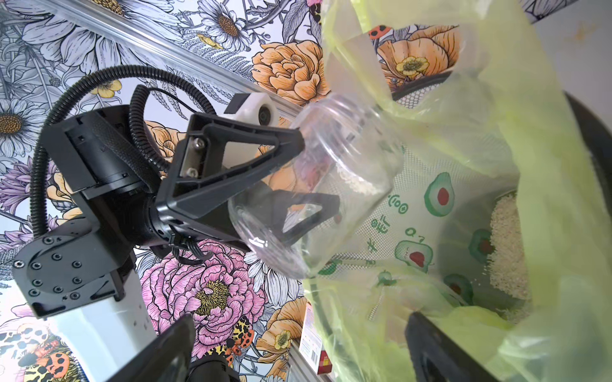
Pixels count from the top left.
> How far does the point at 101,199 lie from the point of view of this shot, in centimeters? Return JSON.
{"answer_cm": 19}
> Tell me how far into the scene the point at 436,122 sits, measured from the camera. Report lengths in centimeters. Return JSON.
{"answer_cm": 19}
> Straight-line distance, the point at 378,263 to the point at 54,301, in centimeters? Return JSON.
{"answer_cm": 34}
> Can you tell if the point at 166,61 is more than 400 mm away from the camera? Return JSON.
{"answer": true}
